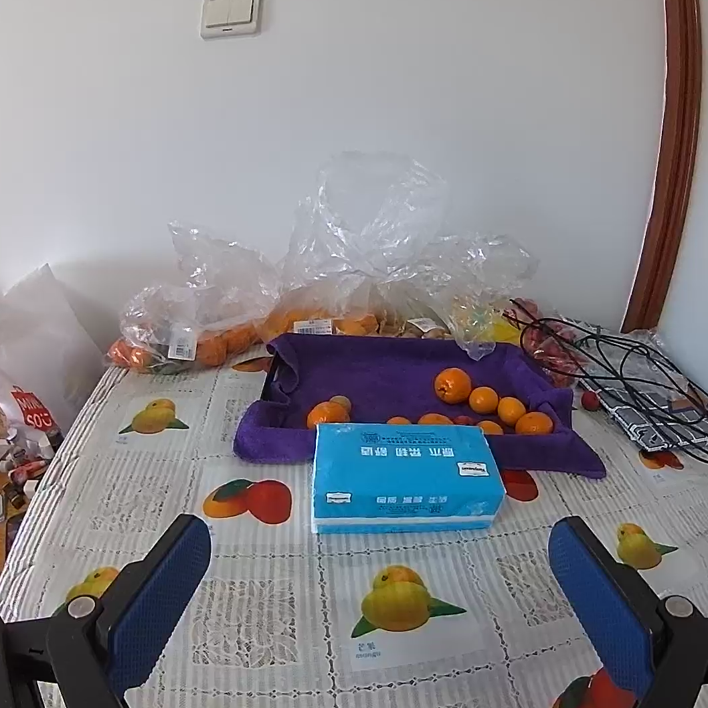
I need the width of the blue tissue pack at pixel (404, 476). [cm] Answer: About 9.1 cm across.
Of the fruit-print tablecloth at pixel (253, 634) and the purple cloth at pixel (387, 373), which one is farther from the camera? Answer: That's the purple cloth.
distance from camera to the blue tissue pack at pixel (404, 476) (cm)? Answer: Maybe 31.8 cm.
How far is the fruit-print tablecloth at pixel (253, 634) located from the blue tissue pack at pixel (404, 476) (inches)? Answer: About 6.6 in, straight-line.
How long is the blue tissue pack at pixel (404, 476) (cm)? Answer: 15.2 cm or so.
